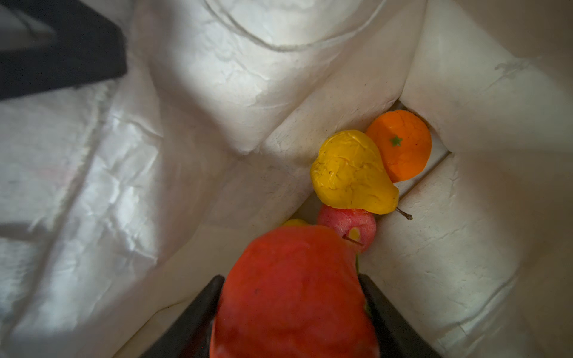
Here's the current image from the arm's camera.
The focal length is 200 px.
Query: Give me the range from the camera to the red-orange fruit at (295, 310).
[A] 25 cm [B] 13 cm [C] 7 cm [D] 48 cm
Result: C
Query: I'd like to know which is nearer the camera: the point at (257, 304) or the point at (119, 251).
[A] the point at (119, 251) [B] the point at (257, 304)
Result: B
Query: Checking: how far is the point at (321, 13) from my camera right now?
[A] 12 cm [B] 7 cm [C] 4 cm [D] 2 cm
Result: B
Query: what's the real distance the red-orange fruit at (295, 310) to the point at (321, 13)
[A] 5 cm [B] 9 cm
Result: B
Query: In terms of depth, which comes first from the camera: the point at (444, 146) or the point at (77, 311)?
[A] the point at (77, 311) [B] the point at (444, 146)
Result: A
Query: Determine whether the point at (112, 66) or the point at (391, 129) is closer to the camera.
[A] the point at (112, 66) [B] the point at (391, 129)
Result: A
